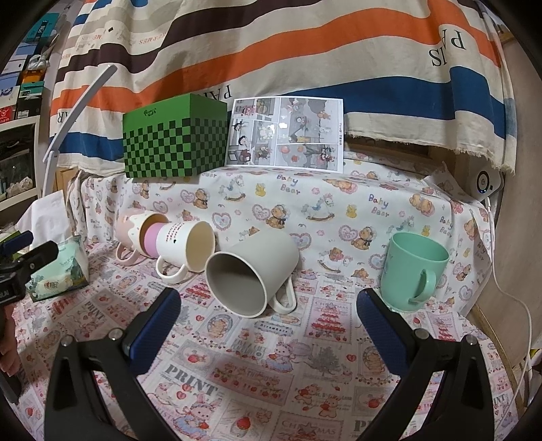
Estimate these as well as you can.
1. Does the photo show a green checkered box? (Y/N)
Y
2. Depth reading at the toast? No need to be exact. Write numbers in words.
not found
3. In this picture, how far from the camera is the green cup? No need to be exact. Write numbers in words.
eight inches
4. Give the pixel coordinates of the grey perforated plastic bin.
not in view
